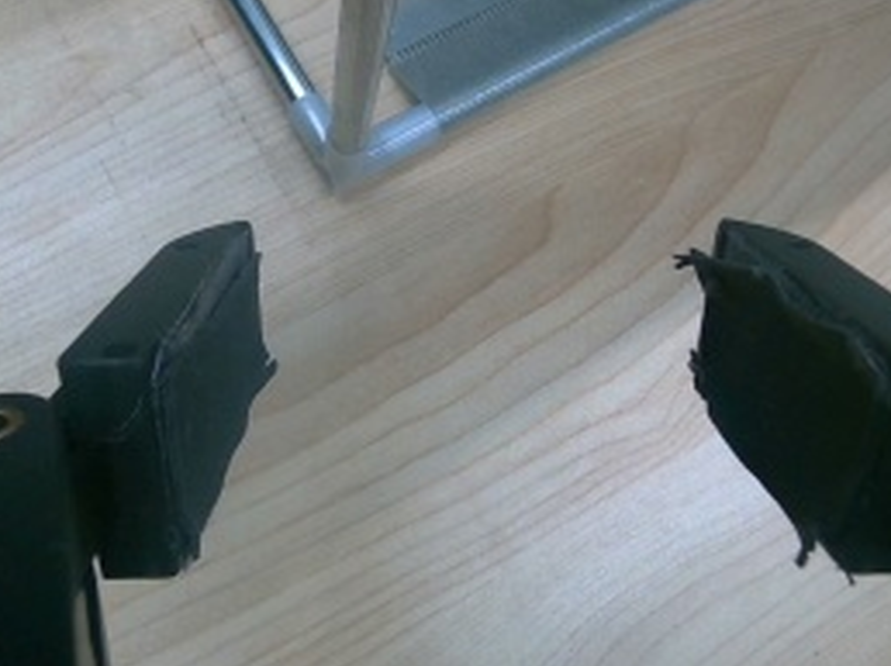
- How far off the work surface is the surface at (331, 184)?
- 0.0 inches
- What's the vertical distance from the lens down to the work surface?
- 8.0 inches
